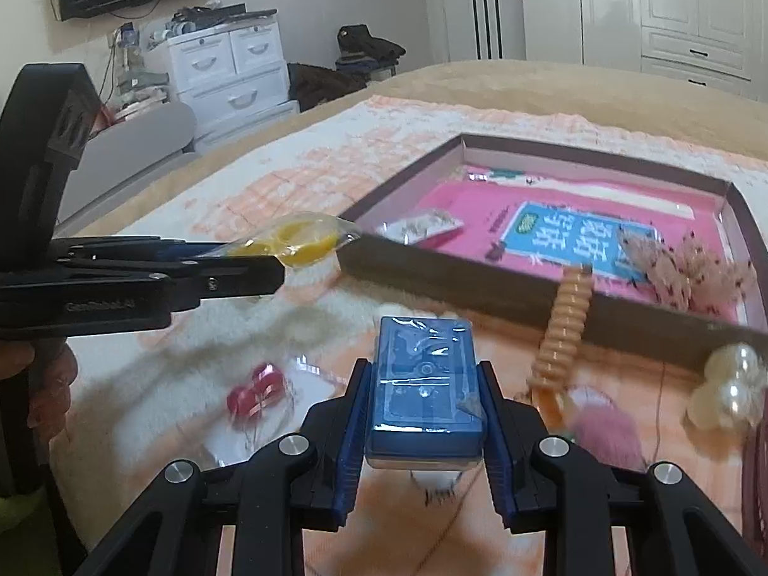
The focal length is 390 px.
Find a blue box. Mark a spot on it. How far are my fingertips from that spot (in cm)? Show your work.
Where the fingertips would meet: pixel (426, 383), depth: about 12.9 cm
Blue box: pixel (425, 399), depth: about 9.4 cm
Ahead = object depth - fingertip depth = 9.4 - 12.9 = -3.5 cm
Right of the fingertips: about -0.1 cm
Down from the fingertips: about -0.6 cm
Total distance = sqrt(ahead^2 + right^2 + down^2) = sqrt((-3.5)^2 + (-0.1)^2 + (-0.6)^2) = 3.6 cm
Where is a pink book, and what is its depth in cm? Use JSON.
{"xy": [565, 235], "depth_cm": 28.5}
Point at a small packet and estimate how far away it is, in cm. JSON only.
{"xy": [423, 226], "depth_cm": 29.6}
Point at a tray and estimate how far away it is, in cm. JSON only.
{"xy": [490, 276], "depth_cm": 21.2}
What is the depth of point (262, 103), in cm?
141.6
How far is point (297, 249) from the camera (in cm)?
18.9
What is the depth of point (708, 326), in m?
0.156
